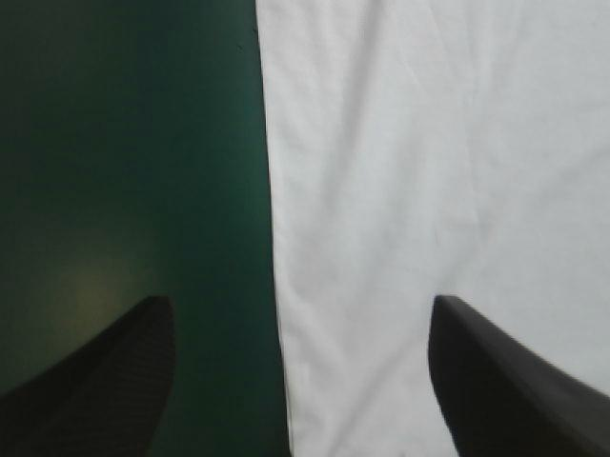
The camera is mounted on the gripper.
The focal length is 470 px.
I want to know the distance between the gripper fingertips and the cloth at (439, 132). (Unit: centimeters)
Approximately 19.3cm
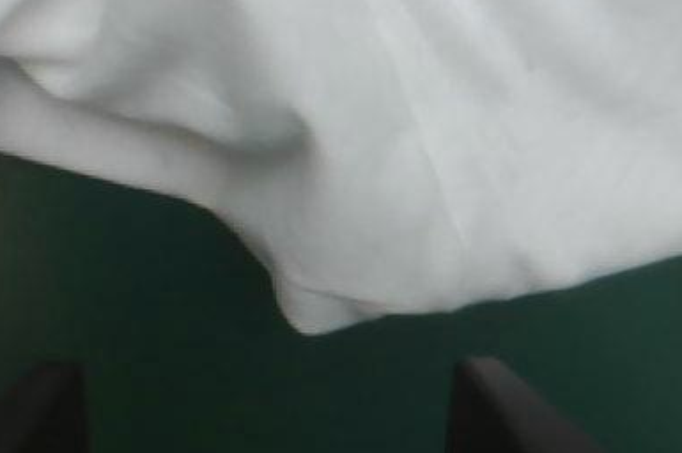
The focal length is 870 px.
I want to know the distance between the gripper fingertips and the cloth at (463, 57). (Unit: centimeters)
Approximately 8.2cm
